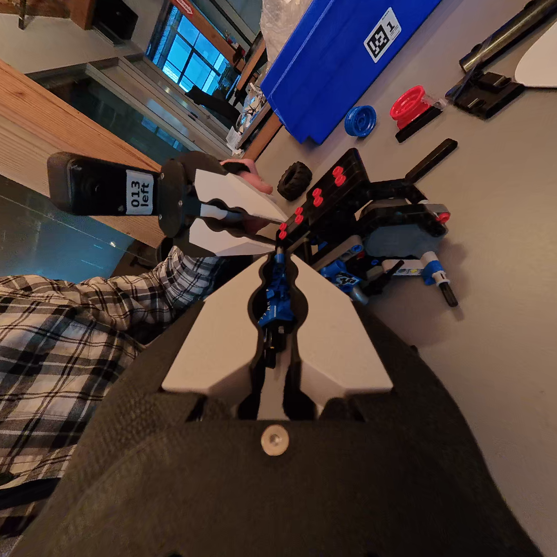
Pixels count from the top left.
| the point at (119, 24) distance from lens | 410.5 cm. |
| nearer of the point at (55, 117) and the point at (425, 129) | The point at (425, 129). |
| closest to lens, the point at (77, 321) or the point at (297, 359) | The point at (297, 359). |
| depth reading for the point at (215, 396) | 6.3 cm. |
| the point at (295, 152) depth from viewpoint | 44.7 cm. |
